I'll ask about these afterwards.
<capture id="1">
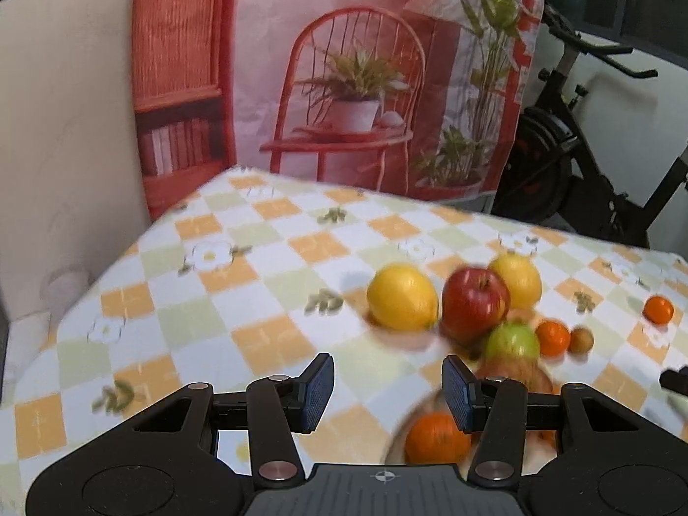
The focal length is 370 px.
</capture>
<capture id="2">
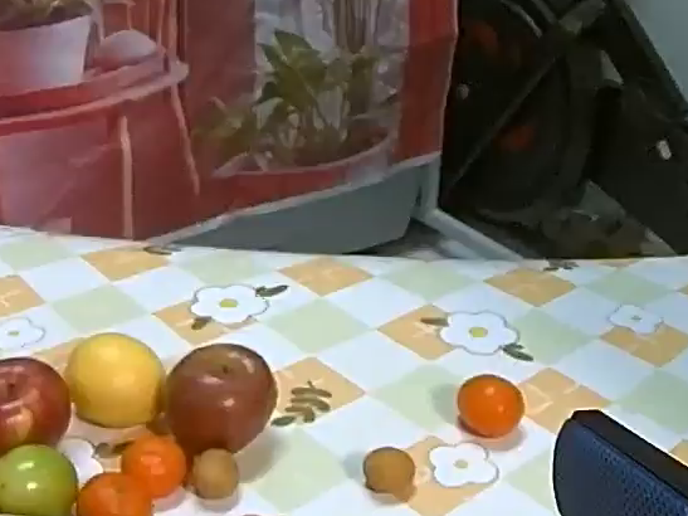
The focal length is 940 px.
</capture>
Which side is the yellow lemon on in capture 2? left
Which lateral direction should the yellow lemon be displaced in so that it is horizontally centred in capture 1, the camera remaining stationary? left
